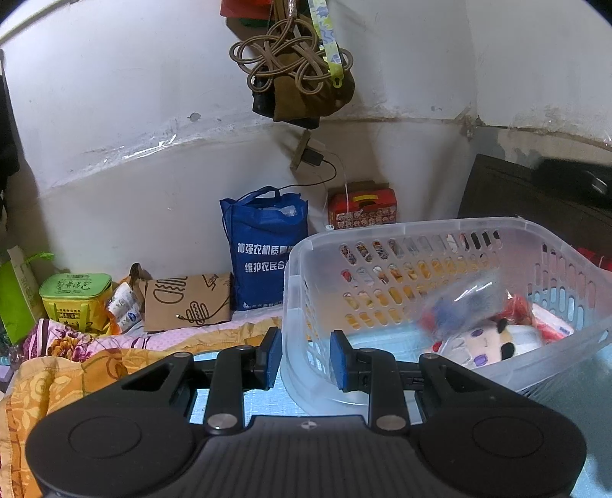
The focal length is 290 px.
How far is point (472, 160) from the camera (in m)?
1.091
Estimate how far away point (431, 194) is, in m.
1.113
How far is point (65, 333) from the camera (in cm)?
61.6
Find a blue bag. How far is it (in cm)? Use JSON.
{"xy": [262, 236], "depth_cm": 82.1}
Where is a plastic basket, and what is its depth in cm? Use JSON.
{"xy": [428, 254], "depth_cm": 27.2}
